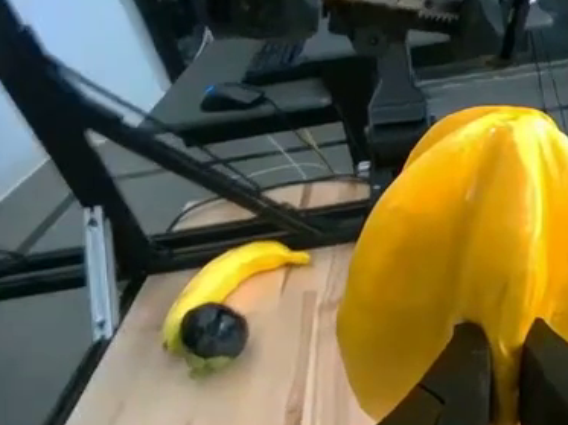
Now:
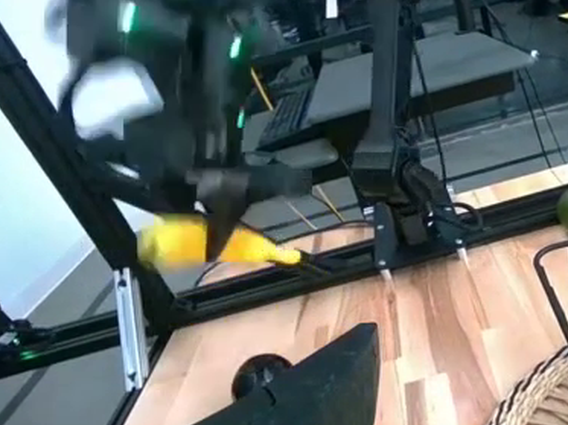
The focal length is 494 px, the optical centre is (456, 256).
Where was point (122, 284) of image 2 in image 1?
[93, 223]
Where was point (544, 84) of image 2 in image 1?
[543, 38]
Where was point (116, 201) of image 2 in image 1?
[89, 131]
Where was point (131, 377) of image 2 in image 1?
[100, 324]
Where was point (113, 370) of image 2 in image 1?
[78, 314]
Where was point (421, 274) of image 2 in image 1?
hidden
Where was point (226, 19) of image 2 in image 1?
out of view
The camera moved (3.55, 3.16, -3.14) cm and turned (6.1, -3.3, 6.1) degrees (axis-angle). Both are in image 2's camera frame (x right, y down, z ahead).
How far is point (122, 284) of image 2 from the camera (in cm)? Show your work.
In image 1: (93, 223)
Lens distortion: too large to triangulate
Depth by eye ≈ 61.8 cm
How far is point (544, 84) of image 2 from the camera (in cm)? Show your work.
In image 1: (543, 38)
Lens distortion: small
Corrected for the turn = (543, 38) rotated by (-6.1, 3.3, -6.1) degrees = (548, 87)
Disparity in x = 548 - 544 = 4 px, too small to triangulate
Depth by eye ≈ 375.6 cm
